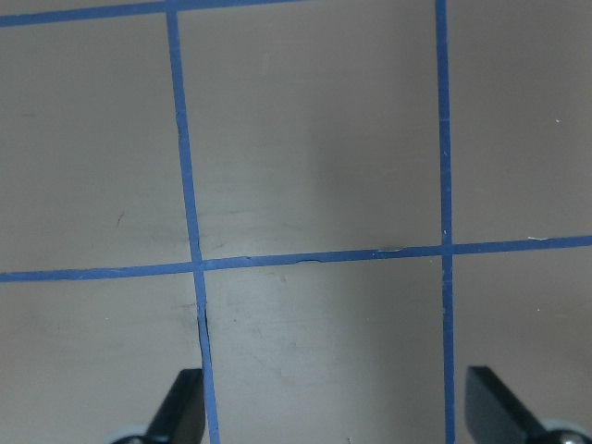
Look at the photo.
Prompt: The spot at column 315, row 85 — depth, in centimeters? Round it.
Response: 39 cm

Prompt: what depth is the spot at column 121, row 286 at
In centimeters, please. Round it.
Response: 42 cm

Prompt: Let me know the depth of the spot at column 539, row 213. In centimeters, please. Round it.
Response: 40 cm

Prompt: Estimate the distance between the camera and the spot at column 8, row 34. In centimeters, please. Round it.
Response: 39 cm

